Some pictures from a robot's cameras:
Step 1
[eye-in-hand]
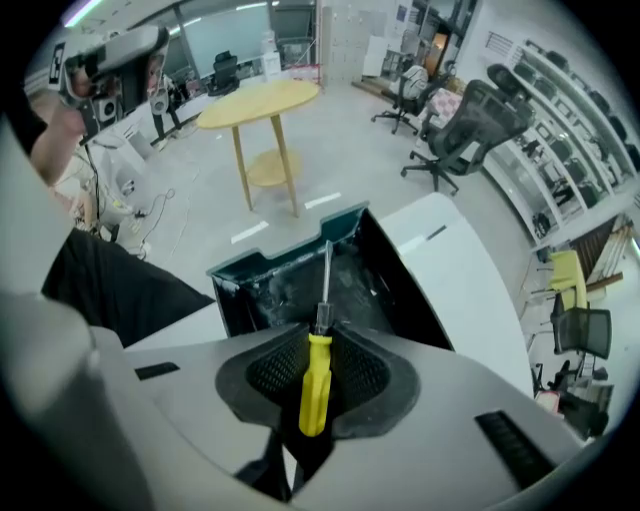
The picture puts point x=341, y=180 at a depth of 125.4 centimeters.
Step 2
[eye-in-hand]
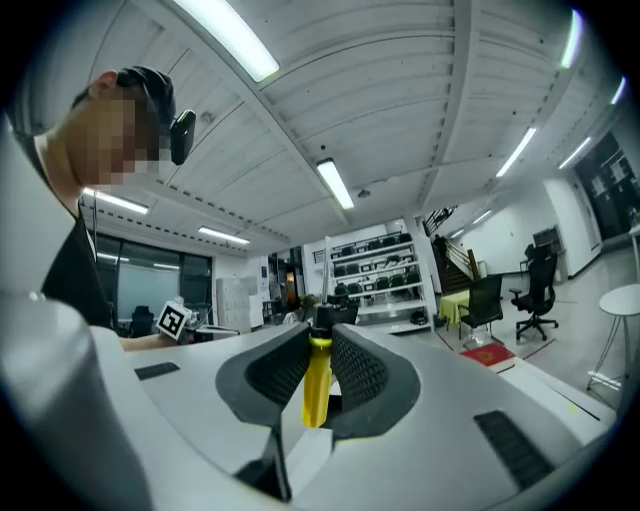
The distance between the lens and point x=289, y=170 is 202.1 centimeters.
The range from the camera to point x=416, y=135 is 154.0 centimeters.
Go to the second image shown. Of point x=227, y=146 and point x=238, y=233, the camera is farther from point x=238, y=233.
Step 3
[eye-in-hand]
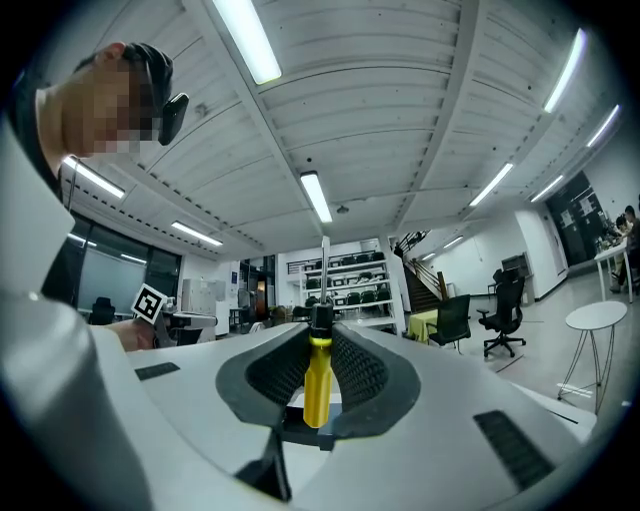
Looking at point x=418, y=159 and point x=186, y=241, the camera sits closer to point x=418, y=159.
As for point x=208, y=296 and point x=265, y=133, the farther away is point x=208, y=296.
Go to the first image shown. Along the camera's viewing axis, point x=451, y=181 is 118.3 centimeters out.
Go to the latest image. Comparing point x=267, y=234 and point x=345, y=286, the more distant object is point x=267, y=234.
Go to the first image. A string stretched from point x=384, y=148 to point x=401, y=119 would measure 89.6 centimeters.
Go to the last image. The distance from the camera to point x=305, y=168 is 194.7 centimeters.
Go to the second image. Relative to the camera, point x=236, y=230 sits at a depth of 351.8 centimeters.
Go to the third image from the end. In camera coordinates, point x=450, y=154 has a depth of 79.7 centimeters.
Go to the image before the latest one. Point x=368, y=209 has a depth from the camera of 353.9 centimeters.
